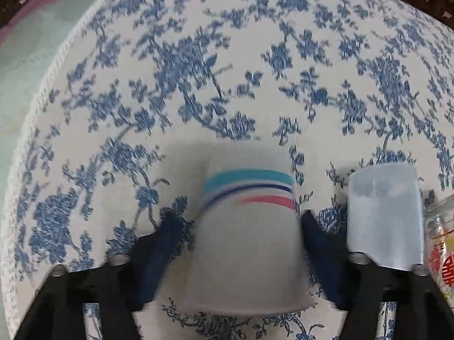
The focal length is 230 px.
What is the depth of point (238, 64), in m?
0.20
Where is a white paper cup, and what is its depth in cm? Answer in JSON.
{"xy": [249, 269], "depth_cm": 8.4}
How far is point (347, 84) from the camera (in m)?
0.20
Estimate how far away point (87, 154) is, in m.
0.17
